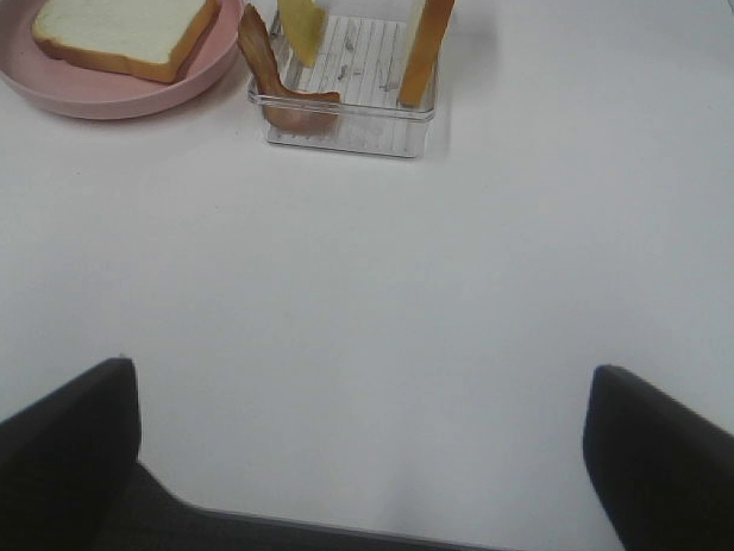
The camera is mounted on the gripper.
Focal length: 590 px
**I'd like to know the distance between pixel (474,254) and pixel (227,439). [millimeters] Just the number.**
193

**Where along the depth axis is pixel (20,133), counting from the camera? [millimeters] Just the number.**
447

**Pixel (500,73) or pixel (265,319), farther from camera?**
pixel (500,73)

